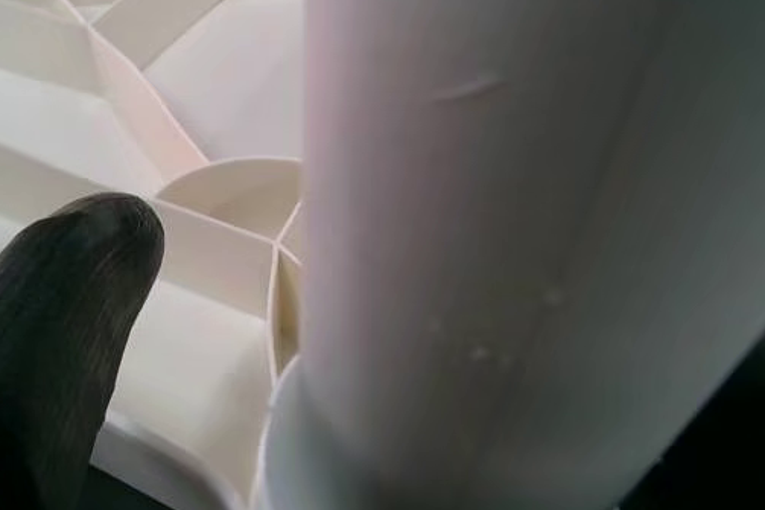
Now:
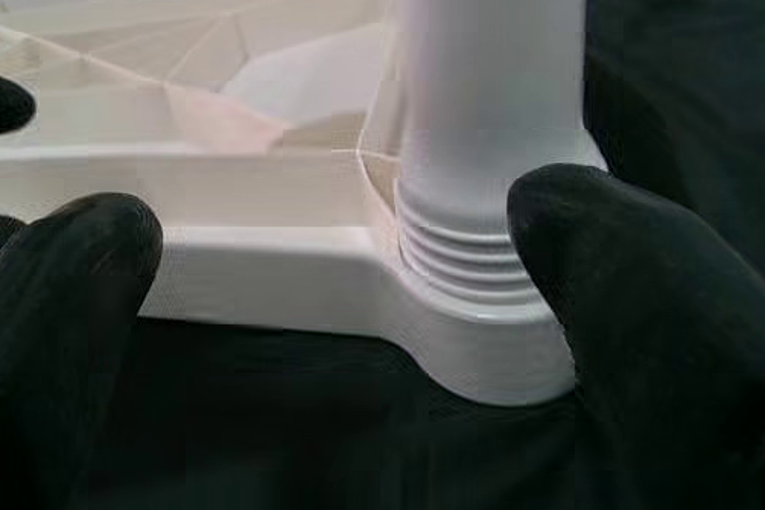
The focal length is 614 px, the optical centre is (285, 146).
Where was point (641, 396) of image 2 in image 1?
on the gripper
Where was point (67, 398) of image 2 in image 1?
on the gripper
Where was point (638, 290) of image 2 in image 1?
on the gripper
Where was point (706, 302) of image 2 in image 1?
on the gripper
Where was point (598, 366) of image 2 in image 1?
on the gripper
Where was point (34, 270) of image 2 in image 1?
on the gripper
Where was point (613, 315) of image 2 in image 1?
on the gripper
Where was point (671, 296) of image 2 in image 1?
on the gripper
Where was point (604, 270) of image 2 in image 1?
on the gripper
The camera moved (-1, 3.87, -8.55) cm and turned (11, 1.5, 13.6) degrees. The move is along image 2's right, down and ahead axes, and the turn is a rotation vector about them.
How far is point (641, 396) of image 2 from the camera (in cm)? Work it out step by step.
Match in image 1: it moves with the camera, so can't triangulate
Depth ≈ 6.8 cm
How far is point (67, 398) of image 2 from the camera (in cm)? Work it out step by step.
Match in image 1: it moves with the camera, so can't triangulate
Depth ≈ 6.7 cm
